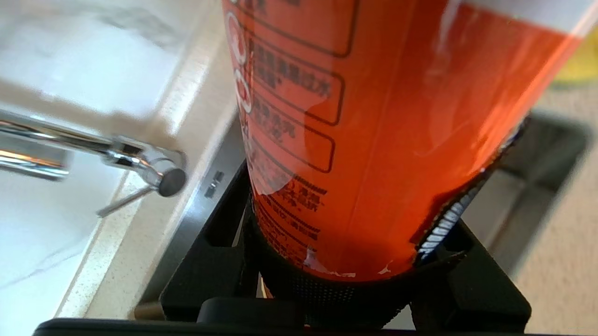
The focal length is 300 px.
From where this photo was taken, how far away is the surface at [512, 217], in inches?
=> Its depth is about 10.5 in.
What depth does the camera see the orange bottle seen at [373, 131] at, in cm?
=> 4.9 cm or so.
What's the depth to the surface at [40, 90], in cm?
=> 36.4 cm, roughly.
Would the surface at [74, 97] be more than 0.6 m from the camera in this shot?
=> No.
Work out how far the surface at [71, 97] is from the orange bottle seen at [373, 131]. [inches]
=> Best guess: 18.4 in.
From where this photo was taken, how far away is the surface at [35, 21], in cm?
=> About 34.3 cm.
